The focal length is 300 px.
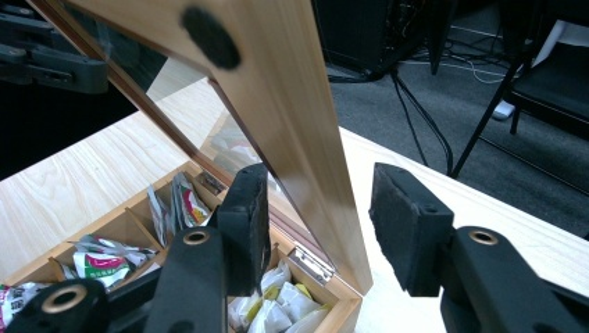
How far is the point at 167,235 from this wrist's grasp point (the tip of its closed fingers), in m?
0.205

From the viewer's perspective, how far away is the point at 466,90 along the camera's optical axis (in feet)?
5.273

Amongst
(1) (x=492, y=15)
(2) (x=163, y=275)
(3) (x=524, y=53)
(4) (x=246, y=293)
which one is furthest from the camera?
(1) (x=492, y=15)

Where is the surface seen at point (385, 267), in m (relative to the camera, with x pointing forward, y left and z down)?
(0.314, -0.095, 0.105)

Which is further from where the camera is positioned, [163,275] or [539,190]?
[539,190]

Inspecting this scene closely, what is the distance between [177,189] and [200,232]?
0.829 feet

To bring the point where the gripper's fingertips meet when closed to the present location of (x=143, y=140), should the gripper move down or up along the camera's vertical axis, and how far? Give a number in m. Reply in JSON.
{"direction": "up", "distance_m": 0.047}

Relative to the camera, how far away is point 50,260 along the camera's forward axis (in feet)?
0.843

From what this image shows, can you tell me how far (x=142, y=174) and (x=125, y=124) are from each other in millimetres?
142

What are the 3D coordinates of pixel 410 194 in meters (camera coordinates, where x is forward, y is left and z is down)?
(0.078, -0.030, 0.008)

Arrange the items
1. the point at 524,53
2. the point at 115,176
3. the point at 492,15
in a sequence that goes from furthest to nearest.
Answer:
the point at 492,15
the point at 524,53
the point at 115,176

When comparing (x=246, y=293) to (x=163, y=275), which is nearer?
(x=163, y=275)

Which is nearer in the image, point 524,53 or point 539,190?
point 524,53

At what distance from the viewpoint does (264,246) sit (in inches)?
3.42

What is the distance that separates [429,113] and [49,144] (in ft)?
5.048

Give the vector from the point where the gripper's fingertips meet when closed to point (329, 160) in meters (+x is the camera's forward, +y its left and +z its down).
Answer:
(-0.033, -0.001, -0.008)

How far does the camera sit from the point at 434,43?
61.28 inches

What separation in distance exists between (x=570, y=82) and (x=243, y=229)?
117.9 cm

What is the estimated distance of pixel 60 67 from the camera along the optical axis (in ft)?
0.635

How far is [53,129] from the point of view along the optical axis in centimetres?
87.1

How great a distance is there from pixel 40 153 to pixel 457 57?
82.28 inches

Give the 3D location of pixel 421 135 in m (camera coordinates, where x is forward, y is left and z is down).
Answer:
(1.389, -0.589, -0.142)

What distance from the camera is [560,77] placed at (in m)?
0.905

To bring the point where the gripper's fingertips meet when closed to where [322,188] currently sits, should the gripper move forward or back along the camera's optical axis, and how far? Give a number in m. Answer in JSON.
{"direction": "back", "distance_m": 0.029}

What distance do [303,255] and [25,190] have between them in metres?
0.426

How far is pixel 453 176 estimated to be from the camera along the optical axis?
1.190m

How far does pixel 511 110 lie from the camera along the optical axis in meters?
1.423
